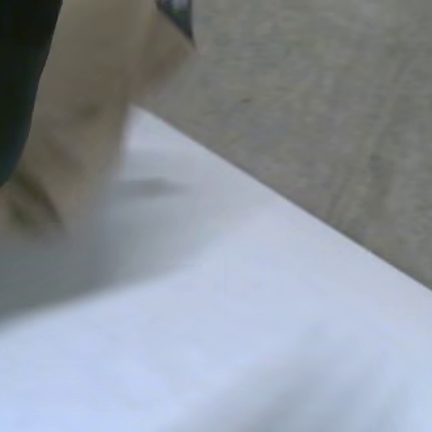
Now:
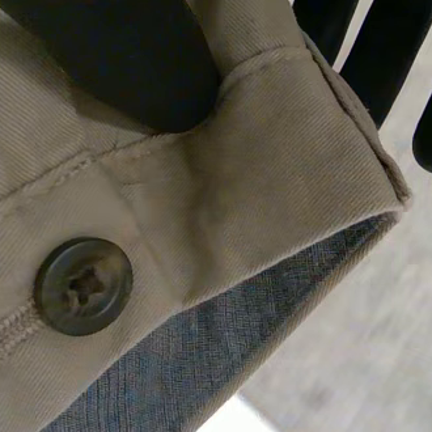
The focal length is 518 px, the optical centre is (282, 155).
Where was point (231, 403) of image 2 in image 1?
[407, 282]
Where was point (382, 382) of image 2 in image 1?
out of view
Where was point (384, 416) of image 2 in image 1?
out of view
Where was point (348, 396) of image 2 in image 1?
out of view
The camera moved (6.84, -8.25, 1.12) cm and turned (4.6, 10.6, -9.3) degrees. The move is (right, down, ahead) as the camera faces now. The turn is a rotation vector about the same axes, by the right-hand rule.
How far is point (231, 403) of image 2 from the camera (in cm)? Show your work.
Match in image 1: (407, 282)
Lens distortion: small
With the camera's turn undone = (407, 282) rotated by (-4.6, -10.6, 9.3) degrees = (286, 334)
Shift in y = 334 − 403 = -69 px
Pixels from centre = 334 − 155 = 179 px
Depth = (focal length × move down − pixels from centre × move ahead) ÷ shift = (518 × (-8.25) − 179 × 1.12) ÷ (-69) = (-4273.5 − 200.48) ÷ (-69) = -4473.98 ÷ (-69) = 64.8 cm
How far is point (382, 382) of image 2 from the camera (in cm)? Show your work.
Match in image 1: out of view, so can't triangulate
Depth by eye ≈ 60.8 cm
